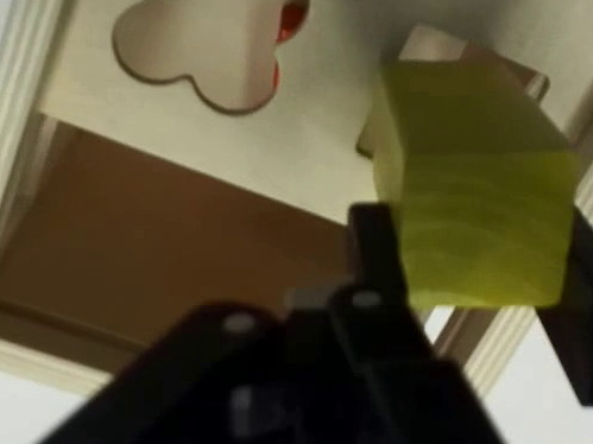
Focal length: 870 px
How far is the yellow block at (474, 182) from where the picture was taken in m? 0.141 metres from the camera.
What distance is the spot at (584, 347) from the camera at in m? I'd say 0.141 metres.
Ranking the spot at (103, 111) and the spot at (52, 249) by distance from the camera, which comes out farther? Probably the spot at (52, 249).
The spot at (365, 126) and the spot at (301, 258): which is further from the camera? The spot at (301, 258) sits farther back.
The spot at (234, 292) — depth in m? I'd estimate 0.272 metres.
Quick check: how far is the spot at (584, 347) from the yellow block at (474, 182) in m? About 0.031 metres, straight-line.
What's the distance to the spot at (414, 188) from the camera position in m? About 0.142 metres.
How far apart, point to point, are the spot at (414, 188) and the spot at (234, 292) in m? 0.138 metres or so.
